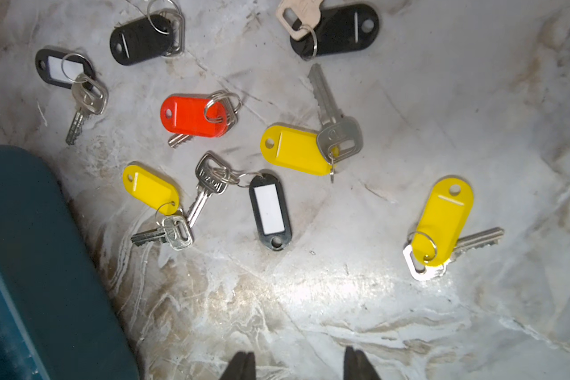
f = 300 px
In image terms, which way, left or right, should the gripper shift to go from the yellow tag at (x=290, y=149) over to the yellow-tagged key at (x=147, y=186)? -> left
If the arm picks up objects in order from the right of the image to the left, which does it grab first, the black tag at (x=266, y=188) or the yellow-tagged key at (x=147, y=186)? -> the black tag
